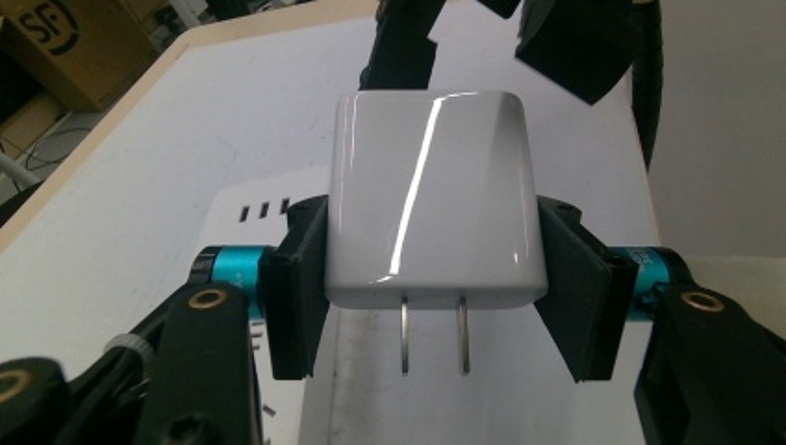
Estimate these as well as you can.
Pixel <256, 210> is 3.0 cm above the tabletop.
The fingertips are 10.2 cm off the tabletop.
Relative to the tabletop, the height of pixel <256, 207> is 3.0 cm.
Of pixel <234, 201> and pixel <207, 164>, pixel <207, 164> is lower.
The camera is 19.4 cm above the tabletop.
